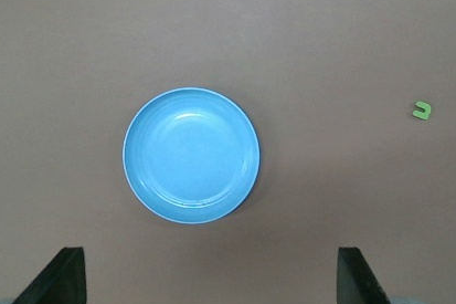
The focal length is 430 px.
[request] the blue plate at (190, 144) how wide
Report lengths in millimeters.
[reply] 197 mm
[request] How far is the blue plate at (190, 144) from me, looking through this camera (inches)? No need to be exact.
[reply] 25 in
